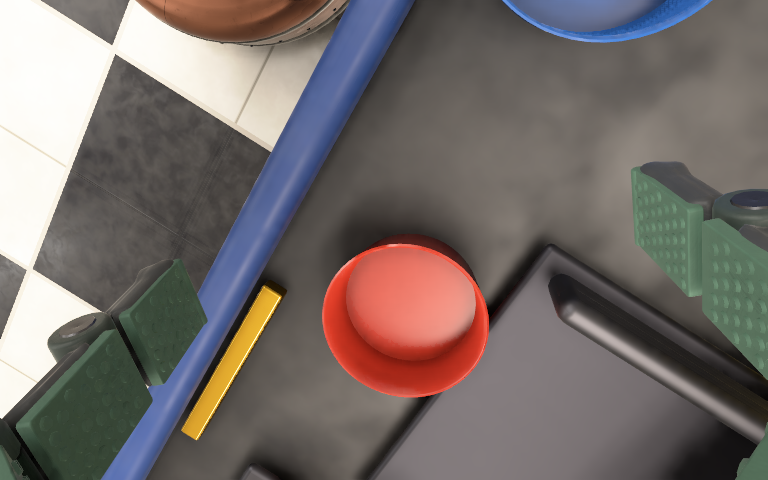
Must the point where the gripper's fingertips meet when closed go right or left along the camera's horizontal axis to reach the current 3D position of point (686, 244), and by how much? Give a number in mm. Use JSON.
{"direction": "right", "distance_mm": 66}

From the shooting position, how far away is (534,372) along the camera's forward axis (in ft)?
1.029

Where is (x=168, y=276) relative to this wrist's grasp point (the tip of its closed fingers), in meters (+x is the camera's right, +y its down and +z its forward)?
(-0.071, 0.008, -0.004)

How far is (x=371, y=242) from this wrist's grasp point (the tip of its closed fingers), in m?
0.153

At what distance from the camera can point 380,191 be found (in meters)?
0.313

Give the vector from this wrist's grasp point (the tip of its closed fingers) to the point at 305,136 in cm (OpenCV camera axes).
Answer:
(-4.4, -5.4, 9.9)

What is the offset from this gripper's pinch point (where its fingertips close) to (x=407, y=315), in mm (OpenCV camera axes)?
(8, 42, 153)

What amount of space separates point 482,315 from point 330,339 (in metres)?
0.084

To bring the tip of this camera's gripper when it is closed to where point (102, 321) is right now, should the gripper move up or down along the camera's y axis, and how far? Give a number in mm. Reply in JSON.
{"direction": "down", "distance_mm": 18}

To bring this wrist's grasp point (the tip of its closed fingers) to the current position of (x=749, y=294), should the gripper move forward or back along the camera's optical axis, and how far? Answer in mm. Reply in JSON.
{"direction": "back", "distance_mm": 65}

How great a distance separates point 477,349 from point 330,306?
84 millimetres

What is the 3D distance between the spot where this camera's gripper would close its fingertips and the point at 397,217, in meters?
0.147

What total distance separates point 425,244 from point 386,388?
0.087m

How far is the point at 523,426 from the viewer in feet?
1.065

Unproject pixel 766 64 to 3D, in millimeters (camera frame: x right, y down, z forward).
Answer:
(185, -85, 265)

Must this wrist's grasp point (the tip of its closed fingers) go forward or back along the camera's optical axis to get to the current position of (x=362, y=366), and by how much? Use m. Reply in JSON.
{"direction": "forward", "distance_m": 0.145}

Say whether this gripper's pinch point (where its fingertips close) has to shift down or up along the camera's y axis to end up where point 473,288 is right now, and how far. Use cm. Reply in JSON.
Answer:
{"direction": "down", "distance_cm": 2.5}

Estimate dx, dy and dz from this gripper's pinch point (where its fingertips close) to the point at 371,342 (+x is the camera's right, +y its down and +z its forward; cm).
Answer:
(-1.3, 5.9, 16.2)

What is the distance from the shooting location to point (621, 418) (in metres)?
0.313

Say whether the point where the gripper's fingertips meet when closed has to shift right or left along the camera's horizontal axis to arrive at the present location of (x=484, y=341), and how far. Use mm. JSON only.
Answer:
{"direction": "right", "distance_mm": 48}
